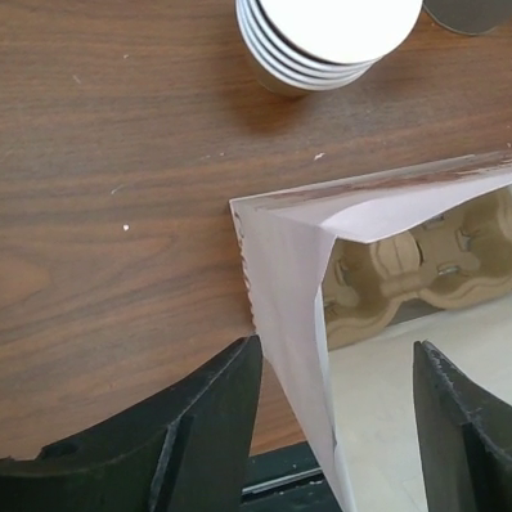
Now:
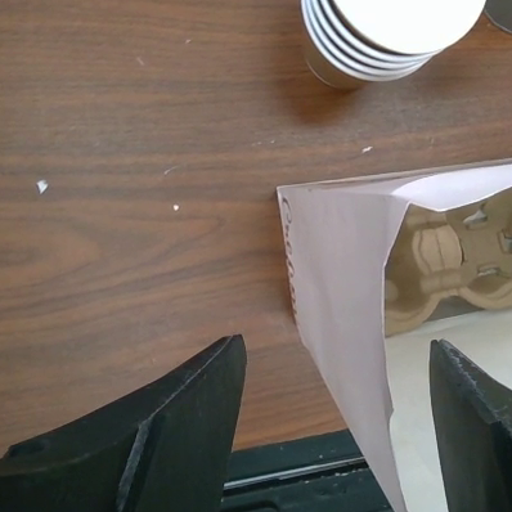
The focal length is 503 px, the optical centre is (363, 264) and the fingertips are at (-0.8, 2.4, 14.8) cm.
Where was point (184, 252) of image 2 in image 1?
[138, 273]
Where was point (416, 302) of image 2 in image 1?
[377, 307]
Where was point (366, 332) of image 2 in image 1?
[311, 352]
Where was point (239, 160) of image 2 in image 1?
[189, 175]
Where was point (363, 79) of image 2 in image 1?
[307, 89]
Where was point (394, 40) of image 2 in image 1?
[332, 51]
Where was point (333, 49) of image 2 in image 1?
[274, 62]
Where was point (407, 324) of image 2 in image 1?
[369, 330]
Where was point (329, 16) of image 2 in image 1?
[266, 31]
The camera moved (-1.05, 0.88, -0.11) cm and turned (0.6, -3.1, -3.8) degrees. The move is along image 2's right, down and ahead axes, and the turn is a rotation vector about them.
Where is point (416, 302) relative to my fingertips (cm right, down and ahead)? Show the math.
In image 1: (377, 307)
Lens distortion: small, but the shift is too small to rely on once the turn is undone
Estimated depth ≈ 40.8 cm
Right of the camera = (x - centre x) × depth / focal length = (416 - 363) × 40.8 / 503 = 4.3 cm
Down from the camera = (y - centre y) × depth / focal length = (302 - 264) × 40.8 / 503 = 3.1 cm
From the fingertips = (right, down, depth) - fingertips = (4.3, 3.1, 40.8) - (-0.8, 2.4, 14.8) = (5.1, 0.7, 26.0) cm
Would the fingertips close on that exact spot? no
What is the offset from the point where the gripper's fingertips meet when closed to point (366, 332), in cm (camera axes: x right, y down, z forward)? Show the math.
In image 1: (311, 352)
Lens distortion: small
With the camera's turn undone = (311, 352) rotated by (-0.6, 3.1, 3.8) degrees = (332, 354)
Disparity in x = 332 - 366 = -34 px
Pixels from centre = 332 - 363 = -31 px
Depth = (focal length × move right - pixels from centre × move ahead) / disparity = (503 × (-1.05) - (-31) × (-0.11)) / (-34) = (-528.15 - 3.41) / (-34) = -531.56 / (-34) = 15.6 cm
Right of the camera = (x - centre x) × depth / focal length = (366 - 363) × 15.6 / 503 = 0.1 cm
Down from the camera = (y - centre y) × depth / focal length = (332 - 264) × 15.6 / 503 = 2.1 cm
From the fingertips = (right, down, depth) - fingertips = (0.1, 2.1, 15.6) - (-0.8, 2.4, 14.8) = (0.9, -0.3, 0.8) cm
Would the fingertips close on that exact spot? maybe
